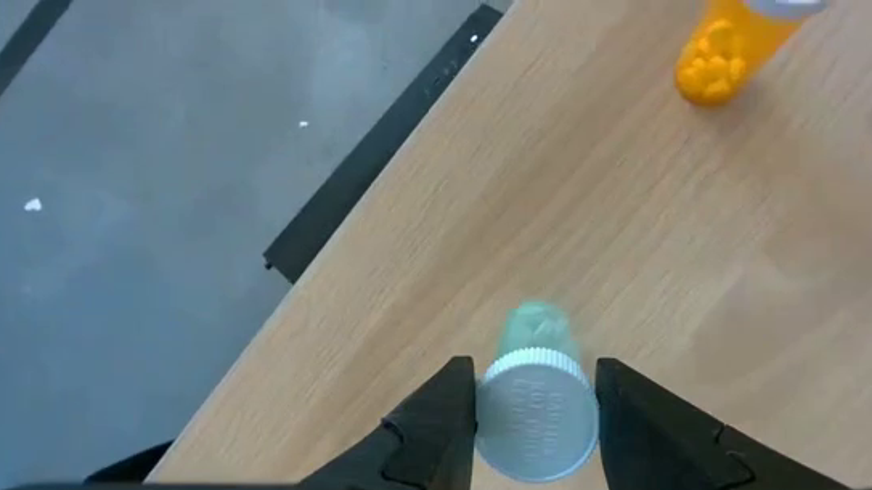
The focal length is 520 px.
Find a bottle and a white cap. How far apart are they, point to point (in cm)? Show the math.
Bottle: at (744, 29), depth ≈ 13.4 cm
White cap: at (537, 412), depth ≈ 10.1 cm
Offset across the image ≈ 10.8 cm
Depth offset = 13.4 − 10.1 = 3.3 cm
Total distance = √(offset across the image² + depth offset²) = √(10.8² + 3.3²) = 11.3 cm
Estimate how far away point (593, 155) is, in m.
0.17
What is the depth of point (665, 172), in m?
0.17
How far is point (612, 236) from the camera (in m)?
0.17
